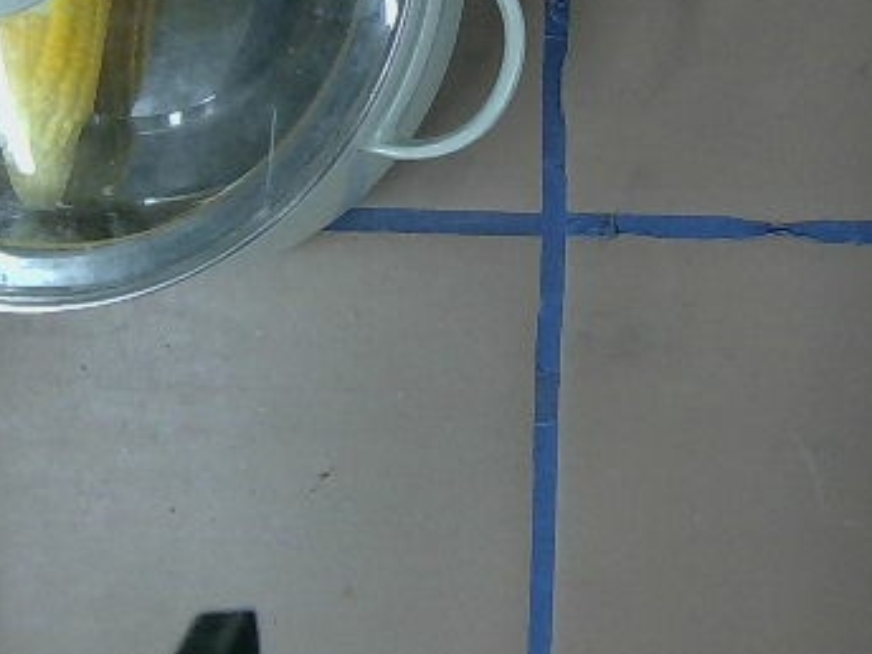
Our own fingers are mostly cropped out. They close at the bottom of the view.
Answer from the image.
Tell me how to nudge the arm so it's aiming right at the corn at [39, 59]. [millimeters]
left by 179; up by 80
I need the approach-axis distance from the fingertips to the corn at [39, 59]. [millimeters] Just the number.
253
